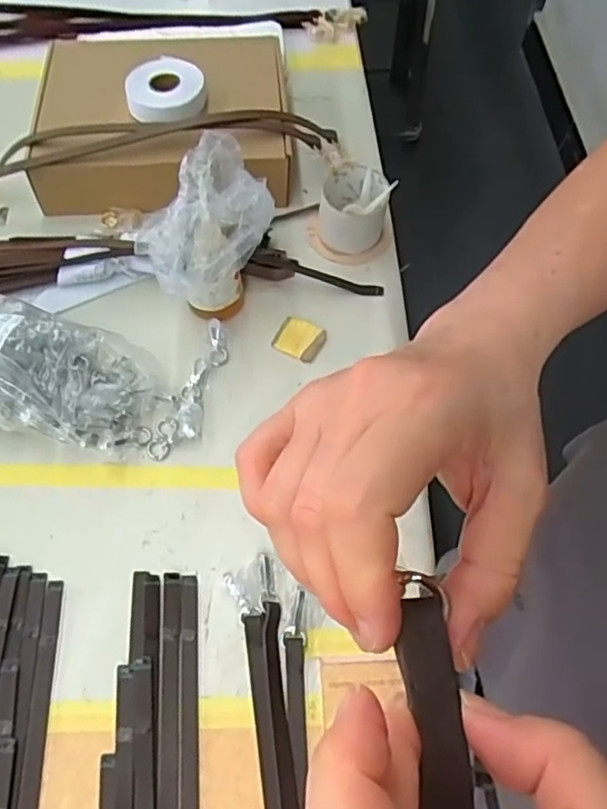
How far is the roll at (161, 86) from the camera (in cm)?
78.4
